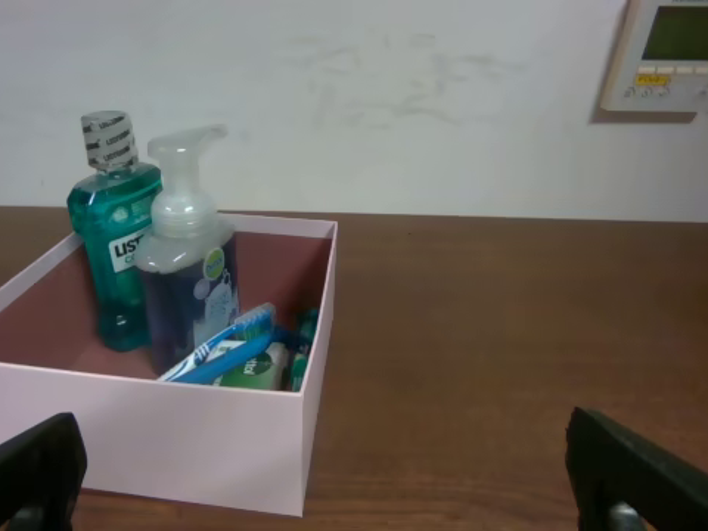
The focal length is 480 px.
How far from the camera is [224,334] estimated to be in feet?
1.122

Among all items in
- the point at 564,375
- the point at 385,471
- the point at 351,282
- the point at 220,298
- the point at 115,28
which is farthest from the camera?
the point at 115,28

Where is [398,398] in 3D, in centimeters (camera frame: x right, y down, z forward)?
(3.1, 9.4, 34.2)

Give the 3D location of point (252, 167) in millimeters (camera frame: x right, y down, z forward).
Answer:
(-130, -126, 604)

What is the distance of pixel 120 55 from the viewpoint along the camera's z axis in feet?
1.727

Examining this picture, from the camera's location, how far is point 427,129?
0.594 meters

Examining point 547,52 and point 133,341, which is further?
point 547,52

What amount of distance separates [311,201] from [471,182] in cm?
20.7

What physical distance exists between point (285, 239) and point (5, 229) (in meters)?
0.385

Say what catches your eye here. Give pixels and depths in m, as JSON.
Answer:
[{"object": "wall thermostat", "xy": [693, 58], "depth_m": 0.552}]

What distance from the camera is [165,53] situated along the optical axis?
53.0cm

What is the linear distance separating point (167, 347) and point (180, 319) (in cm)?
2.8

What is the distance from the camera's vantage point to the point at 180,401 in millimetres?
215

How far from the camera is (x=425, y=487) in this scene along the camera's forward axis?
0.929ft

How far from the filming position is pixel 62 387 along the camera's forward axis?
21.6 centimetres

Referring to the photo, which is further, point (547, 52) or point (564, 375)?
point (547, 52)

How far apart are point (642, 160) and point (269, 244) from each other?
1.646 feet

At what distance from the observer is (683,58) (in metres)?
0.551
